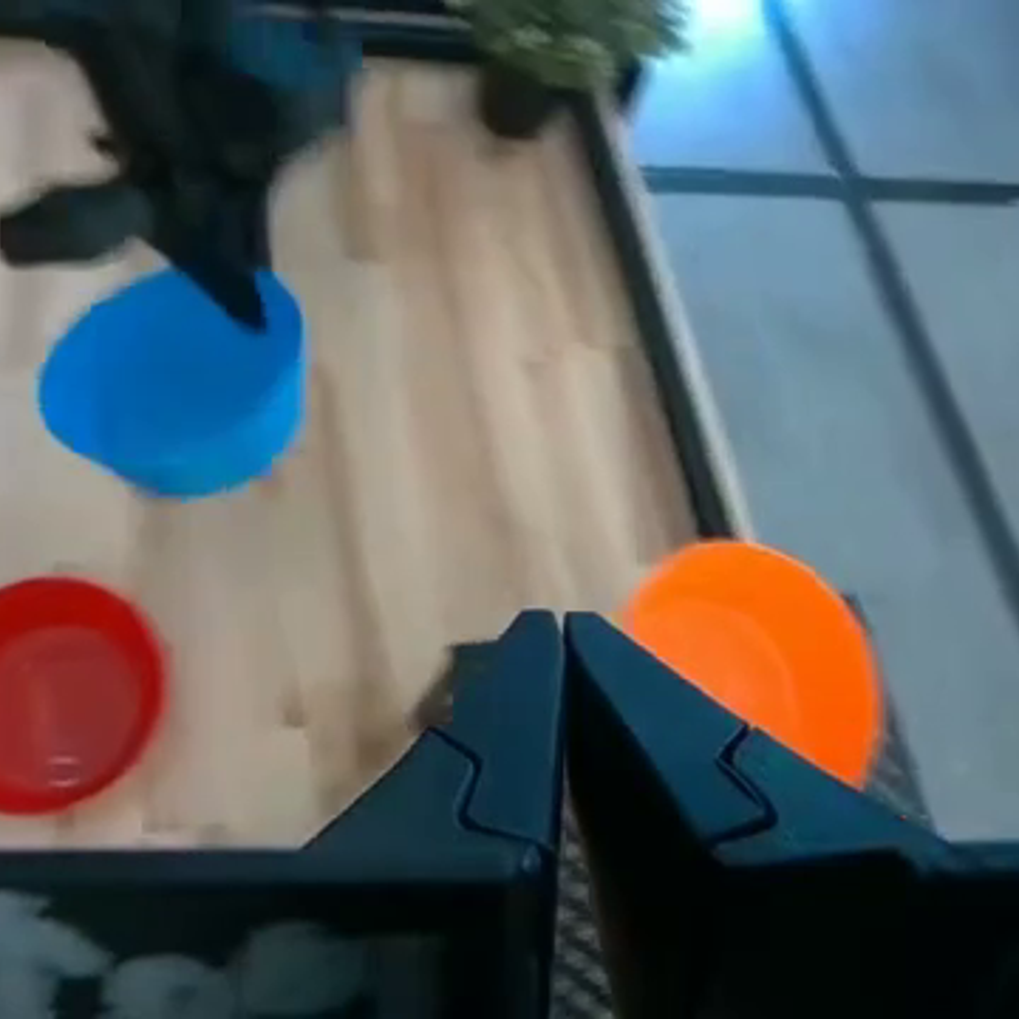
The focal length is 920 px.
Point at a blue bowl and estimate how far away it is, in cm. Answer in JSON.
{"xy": [168, 386], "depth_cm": 43.5}
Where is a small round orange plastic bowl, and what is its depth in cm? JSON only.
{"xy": [734, 612], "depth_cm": 42.8}
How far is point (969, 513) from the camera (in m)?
1.772
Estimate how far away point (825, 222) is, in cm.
201.2
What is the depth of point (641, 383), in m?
0.666
